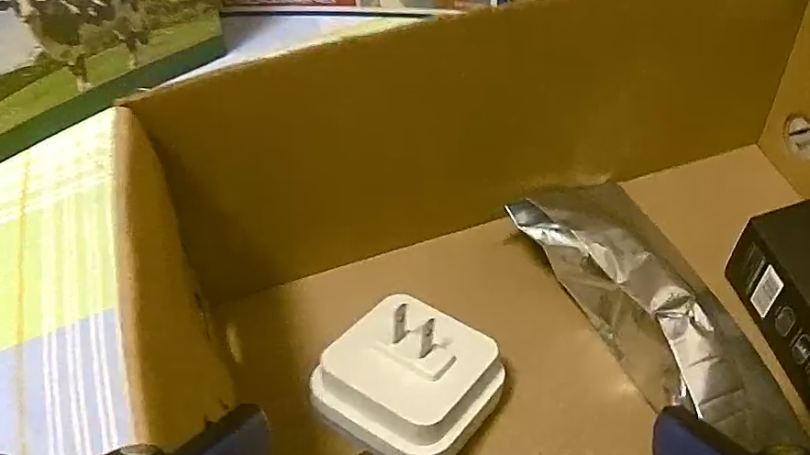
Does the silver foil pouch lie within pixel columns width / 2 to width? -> yes
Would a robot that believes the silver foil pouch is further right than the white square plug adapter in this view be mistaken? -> no
